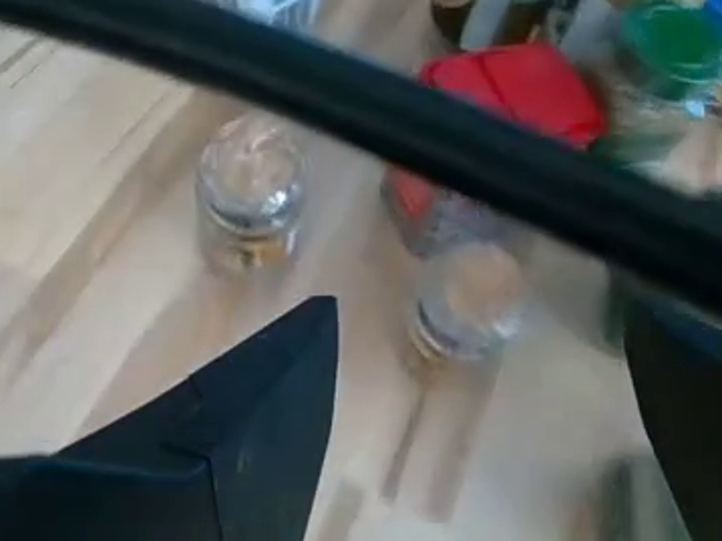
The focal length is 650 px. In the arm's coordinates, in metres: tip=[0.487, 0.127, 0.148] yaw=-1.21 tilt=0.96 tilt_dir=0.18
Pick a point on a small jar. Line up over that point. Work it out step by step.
Small jar: pixel (254, 161)
Where the gripper would land: (350, 491)
Gap right in the image: about -0.049 m
Gap up in the image: about 0.094 m
Image right, in the arm's axes = (cos(yaw), sin(yaw)) = (cos(-1.21), sin(-1.21)) = (0.353, -0.936)
Image up, in the arm's axes = (-sin(yaw), cos(yaw)) = (0.936, 0.353)
Move = gap right * image right + gap up * image up = -0.049 * (0.353, -0.936) + 0.094 * (0.936, 0.353) = (0.071, 0.079) m
New position = tip + move = (0.487, 0.127) + (0.071, 0.079) = (0.558, 0.206) m
Distance to move = sqrt(0.071^2 + 0.079^2) = 0.106 m
Lined up already (within 0.02 m)? 0.106 >= 0.02, so no
